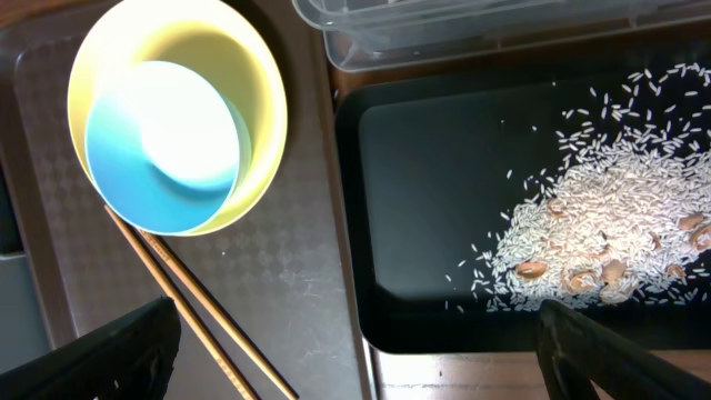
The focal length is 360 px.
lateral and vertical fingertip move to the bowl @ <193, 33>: left: 126 mm; up: 72 mm
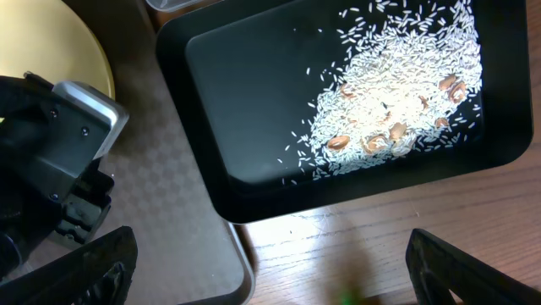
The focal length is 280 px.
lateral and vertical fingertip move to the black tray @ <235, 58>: left: 32 mm; up: 44 mm
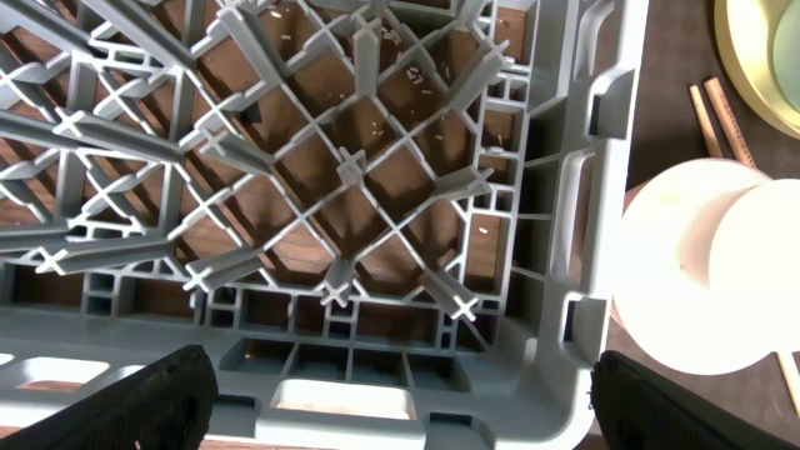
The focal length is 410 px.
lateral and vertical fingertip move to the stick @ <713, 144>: right: 204 mm; up: 4 mm
